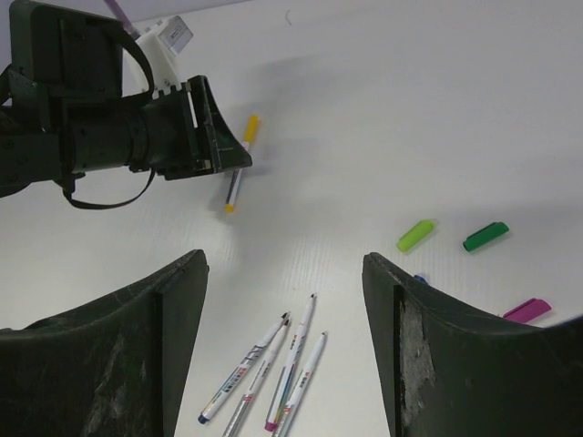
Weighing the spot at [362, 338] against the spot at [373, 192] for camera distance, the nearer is the spot at [362, 338].
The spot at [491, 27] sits 43.1 cm from the camera.
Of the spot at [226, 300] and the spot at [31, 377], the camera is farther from the spot at [226, 300].
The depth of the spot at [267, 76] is 51.8 cm.
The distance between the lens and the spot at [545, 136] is 36.2 cm.
